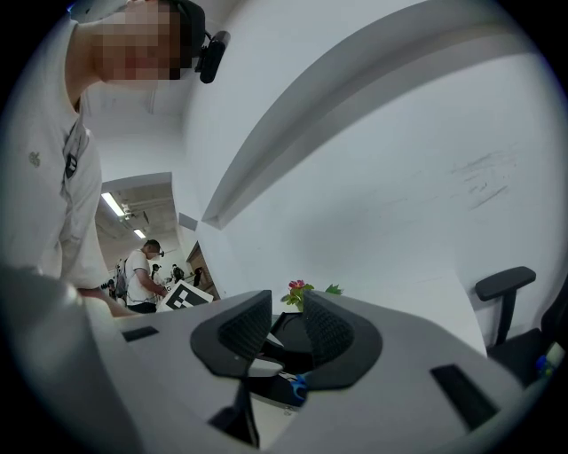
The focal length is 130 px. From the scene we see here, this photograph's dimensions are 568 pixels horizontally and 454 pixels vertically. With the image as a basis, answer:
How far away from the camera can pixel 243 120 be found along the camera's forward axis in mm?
427

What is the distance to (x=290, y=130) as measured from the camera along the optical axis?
47.5 cm

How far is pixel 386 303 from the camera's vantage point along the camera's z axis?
14.95 inches

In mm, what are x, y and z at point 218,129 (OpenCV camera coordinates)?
(-346, -499, 569)

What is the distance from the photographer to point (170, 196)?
2.36m

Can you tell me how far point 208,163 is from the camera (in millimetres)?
727

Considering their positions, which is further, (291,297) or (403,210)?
(291,297)

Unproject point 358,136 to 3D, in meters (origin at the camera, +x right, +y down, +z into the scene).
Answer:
(0.224, -0.273, 0.334)

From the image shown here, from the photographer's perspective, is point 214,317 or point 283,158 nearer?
point 214,317

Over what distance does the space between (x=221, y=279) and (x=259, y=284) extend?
38.0 cm

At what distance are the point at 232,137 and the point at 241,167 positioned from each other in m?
0.15

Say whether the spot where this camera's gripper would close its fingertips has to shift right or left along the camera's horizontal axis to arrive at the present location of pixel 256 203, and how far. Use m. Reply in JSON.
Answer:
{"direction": "left", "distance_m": 0.149}

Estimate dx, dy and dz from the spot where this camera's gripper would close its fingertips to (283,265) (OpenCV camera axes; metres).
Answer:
(-0.002, 0.162, 0.598)

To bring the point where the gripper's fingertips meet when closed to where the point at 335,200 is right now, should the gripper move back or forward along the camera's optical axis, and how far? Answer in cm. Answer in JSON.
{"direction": "forward", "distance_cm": 33.8}

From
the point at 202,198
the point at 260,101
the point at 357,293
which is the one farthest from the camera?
the point at 202,198

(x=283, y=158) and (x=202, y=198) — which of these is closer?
(x=283, y=158)

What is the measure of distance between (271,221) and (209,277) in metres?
2.44

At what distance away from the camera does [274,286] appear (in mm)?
814

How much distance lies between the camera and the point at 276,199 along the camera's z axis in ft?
2.04

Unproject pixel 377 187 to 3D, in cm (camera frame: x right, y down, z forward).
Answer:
(27.3, -11.3, 34.4)

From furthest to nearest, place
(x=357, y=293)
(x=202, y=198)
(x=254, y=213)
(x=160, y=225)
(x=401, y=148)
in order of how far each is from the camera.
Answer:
(x=160, y=225), (x=202, y=198), (x=254, y=213), (x=357, y=293), (x=401, y=148)

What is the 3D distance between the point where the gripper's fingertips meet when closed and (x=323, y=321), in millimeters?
46

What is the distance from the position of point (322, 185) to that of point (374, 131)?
24.1 centimetres

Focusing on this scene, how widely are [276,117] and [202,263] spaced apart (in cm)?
280.3

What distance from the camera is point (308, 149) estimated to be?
1.490 feet

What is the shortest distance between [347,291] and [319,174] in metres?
0.47

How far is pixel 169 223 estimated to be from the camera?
3661 mm
